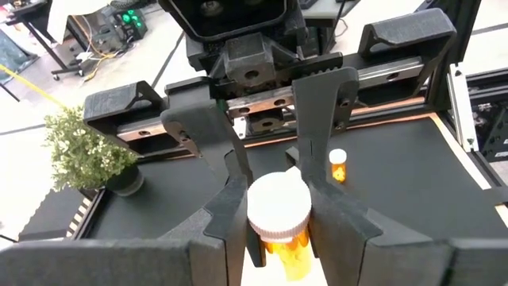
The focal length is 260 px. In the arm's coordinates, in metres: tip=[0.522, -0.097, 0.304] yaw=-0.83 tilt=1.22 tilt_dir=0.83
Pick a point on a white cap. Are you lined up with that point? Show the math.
White cap: pixel (279, 205)
Where the gripper would land if lowered vertically: (279, 190)
Error right in the picture ≈ 0.001 m
Error up in the picture ≈ -0.013 m
Picture right, in the arm's axes = (cos(yaw), sin(yaw)) = (cos(-0.83), sin(-0.83)) = (0.675, -0.738)
Picture up, in the arm's axes = (-sin(yaw), cos(yaw)) = (0.738, 0.675)
Move = error right × picture right + error up × picture up = 0.001 × (0.675, -0.738) + (-0.013) × (0.738, 0.675) = (-0.009, -0.010) m
New position = tip + move = (0.522, -0.097) + (-0.009, -0.010) = (0.513, -0.107) m
Length of the move = √((-0.009)² + (-0.010)²) = 0.013 m
Lined up (within 0.02 m)? 0.013 < 0.02, so yes
